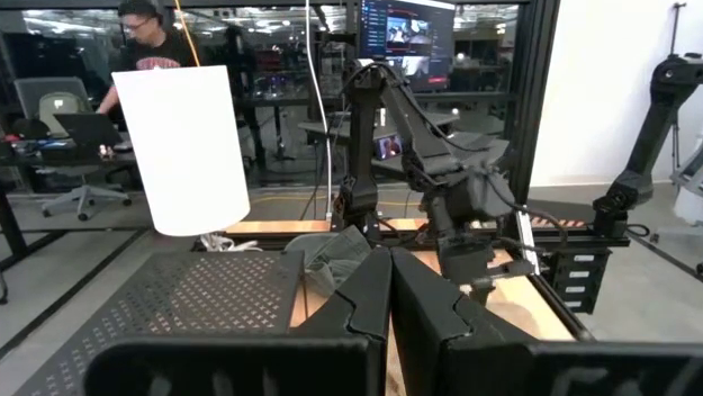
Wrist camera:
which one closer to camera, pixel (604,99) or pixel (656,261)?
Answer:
Pixel (656,261), I think.
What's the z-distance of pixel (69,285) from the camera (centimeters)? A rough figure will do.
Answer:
Depth: 210 cm.
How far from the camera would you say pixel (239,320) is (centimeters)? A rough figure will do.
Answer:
Looks like 41 cm.
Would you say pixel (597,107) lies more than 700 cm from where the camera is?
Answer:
no
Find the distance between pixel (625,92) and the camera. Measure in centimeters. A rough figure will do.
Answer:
It's 311 cm away.
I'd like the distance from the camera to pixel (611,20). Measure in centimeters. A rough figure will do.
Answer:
292 cm, roughly.
